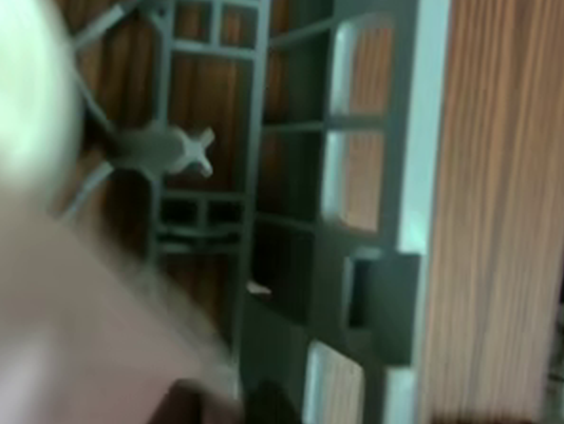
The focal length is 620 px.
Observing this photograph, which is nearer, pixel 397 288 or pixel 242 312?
pixel 397 288

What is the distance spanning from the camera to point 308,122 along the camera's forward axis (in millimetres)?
205

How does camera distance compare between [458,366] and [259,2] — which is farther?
[458,366]

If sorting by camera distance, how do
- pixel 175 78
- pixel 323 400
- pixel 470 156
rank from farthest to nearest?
pixel 470 156 → pixel 175 78 → pixel 323 400

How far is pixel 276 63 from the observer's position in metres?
0.232

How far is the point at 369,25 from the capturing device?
0.182 metres

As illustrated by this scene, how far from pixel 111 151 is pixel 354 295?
97 millimetres

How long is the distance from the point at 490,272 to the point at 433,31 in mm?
179

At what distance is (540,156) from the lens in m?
0.316

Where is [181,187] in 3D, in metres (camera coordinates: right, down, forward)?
(-0.037, -0.009, 0.223)

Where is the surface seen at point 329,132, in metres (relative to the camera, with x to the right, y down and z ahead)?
(0.014, -0.025, 0.191)

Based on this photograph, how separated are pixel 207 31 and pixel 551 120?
187 mm

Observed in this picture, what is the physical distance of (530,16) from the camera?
1.003ft

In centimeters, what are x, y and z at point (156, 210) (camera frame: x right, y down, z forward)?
(-4.5, -0.1, 21.8)

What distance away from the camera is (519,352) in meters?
0.320

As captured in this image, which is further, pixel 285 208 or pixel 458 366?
pixel 458 366

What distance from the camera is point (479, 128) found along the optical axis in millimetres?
297

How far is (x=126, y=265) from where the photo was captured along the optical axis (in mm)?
224

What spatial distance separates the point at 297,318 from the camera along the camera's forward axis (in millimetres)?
205

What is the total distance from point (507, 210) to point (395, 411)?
0.175 m

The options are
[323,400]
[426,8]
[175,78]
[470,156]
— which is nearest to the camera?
[426,8]

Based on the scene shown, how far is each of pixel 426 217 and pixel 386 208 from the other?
0.40 inches

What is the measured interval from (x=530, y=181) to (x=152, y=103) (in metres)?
0.195
